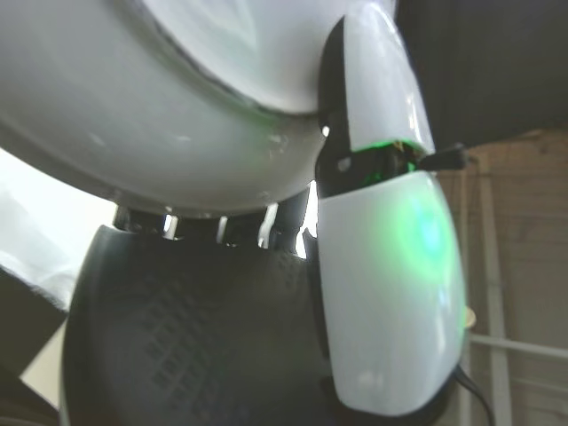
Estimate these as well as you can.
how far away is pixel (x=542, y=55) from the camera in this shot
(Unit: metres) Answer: 0.863
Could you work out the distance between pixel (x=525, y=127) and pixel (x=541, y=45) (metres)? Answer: 0.282
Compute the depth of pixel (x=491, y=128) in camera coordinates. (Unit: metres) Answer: 1.050
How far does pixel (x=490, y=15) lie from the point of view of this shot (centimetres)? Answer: 79.8
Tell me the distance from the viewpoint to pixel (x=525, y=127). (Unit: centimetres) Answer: 103.9
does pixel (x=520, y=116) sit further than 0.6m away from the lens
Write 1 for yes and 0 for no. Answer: 1
